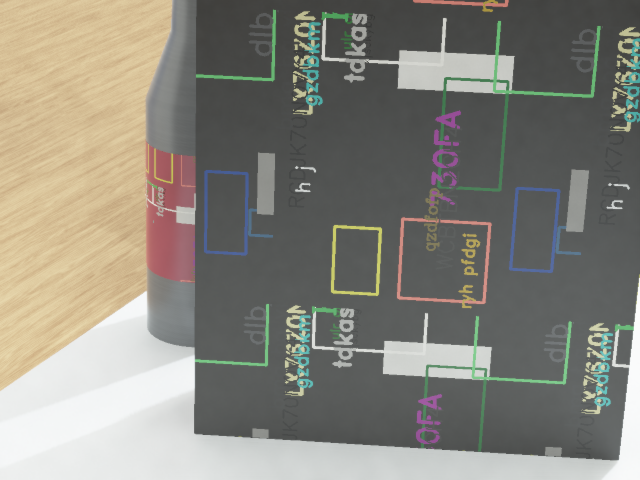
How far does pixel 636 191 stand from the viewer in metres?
0.802

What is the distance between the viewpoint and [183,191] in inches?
36.53

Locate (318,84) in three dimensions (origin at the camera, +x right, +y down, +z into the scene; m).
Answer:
(-0.001, -0.073, 0.793)

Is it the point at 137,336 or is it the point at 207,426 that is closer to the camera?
the point at 207,426

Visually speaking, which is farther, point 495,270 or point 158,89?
point 158,89

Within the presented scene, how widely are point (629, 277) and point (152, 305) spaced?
0.288 metres

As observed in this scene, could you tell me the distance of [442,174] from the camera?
0.806m

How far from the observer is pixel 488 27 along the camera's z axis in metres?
0.778

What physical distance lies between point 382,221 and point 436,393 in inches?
3.78

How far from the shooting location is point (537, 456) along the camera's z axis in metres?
0.859

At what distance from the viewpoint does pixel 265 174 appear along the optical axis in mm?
812

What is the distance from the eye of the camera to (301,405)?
85.7 centimetres

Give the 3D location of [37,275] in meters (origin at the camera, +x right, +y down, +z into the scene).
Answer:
(-0.470, 0.059, 2.819)

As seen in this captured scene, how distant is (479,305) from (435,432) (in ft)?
0.242

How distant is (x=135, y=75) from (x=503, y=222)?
10.333ft

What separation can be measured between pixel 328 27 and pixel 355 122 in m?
0.048

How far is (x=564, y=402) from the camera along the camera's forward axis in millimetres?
846

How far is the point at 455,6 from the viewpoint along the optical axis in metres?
0.775

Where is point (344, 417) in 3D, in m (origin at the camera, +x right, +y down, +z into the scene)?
(0.012, 0.090, 0.858)

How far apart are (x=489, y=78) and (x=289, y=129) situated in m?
0.097

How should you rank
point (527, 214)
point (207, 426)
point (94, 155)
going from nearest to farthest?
point (527, 214) → point (207, 426) → point (94, 155)

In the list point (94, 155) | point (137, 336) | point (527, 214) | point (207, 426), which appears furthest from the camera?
point (94, 155)

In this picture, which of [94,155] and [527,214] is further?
[94,155]
